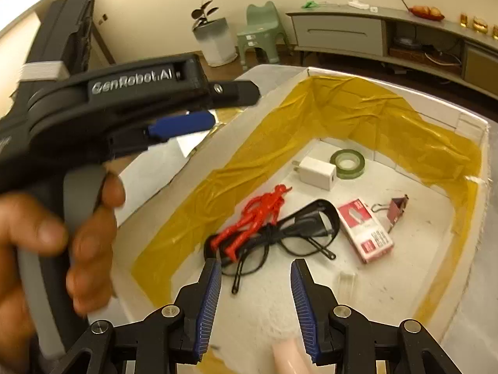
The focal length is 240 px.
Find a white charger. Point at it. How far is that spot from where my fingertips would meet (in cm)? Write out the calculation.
Where the fingertips would meet: at (254, 269), depth ≈ 12.9 cm
White charger: at (317, 171), depth ≈ 27.2 cm
Forward = object depth − fingertip depth = 27.2 − 12.9 = 14.3 cm
Right of the fingertips ≈ 7.4 cm
Down from the fingertips ≈ -7.3 cm
Total distance = √(forward² + right² + down²) = √(14.3² + 7.4² + (-7.3)²) = 17.7 cm
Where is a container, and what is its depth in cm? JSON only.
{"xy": [162, 194], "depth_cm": 19.0}
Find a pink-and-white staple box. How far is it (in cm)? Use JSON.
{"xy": [365, 229], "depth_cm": 22.1}
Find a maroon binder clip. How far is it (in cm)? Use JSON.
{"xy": [396, 207], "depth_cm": 21.8}
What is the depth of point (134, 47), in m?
2.978
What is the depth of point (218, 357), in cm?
19.5
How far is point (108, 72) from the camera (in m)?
0.063
